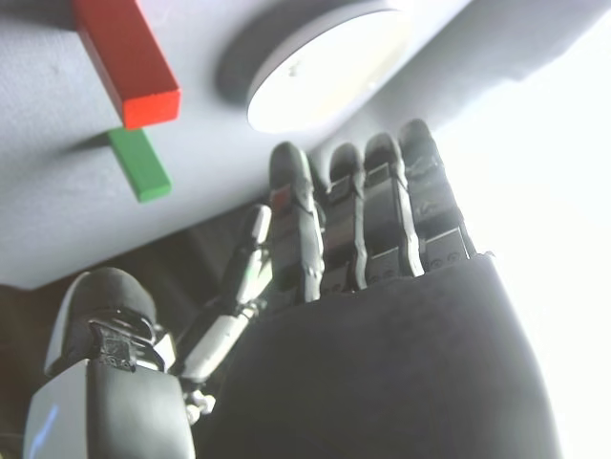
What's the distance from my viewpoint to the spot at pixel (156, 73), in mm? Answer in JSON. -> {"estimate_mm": 147}
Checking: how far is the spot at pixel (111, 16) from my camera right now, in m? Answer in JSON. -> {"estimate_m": 0.144}
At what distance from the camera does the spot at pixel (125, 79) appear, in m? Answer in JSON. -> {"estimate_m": 0.141}
